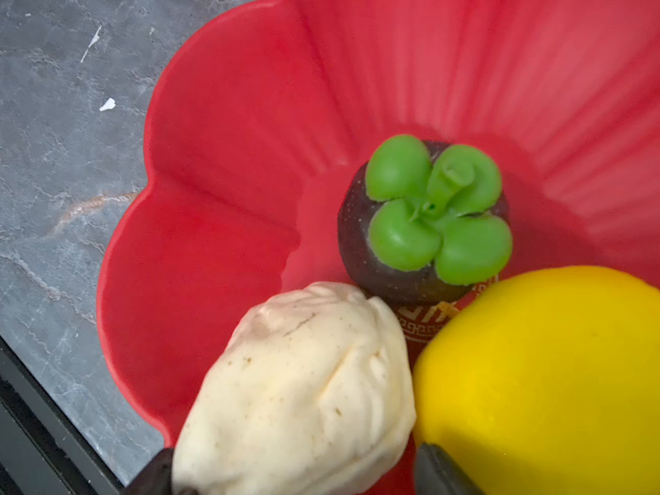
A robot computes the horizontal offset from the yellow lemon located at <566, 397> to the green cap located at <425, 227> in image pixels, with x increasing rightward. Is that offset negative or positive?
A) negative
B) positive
A
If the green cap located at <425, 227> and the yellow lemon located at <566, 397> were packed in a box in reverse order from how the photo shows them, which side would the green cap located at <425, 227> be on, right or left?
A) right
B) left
A
